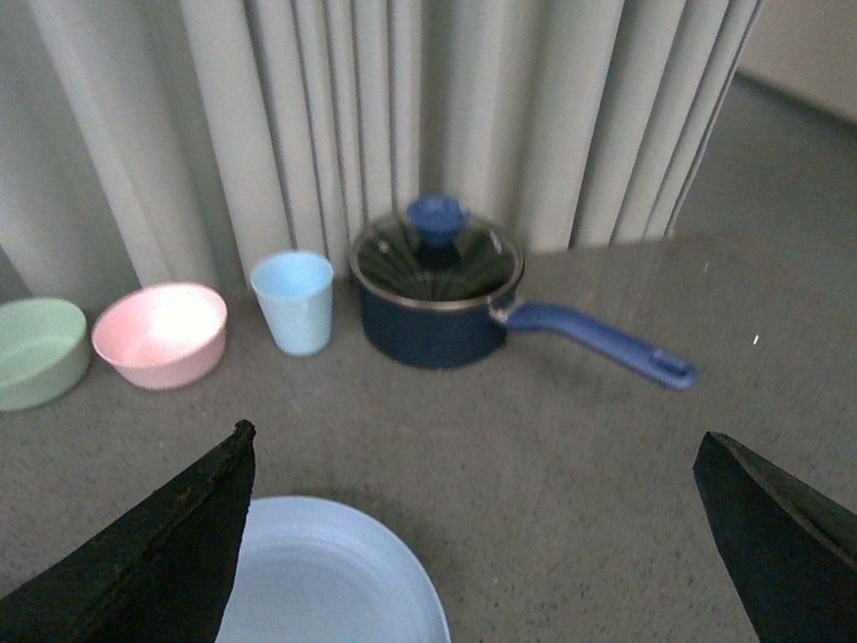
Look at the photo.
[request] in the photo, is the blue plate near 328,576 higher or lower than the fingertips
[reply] The blue plate near 328,576 is lower in the photo.
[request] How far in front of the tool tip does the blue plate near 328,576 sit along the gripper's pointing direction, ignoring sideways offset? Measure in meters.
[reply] Around 0.156 m forward.
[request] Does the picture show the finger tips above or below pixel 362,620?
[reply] In the picture, the finger tips are above pixel 362,620.
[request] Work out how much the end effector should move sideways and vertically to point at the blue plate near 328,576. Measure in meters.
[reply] Needs 0.078 m left and 0.264 m down to point at the blue plate near 328,576.
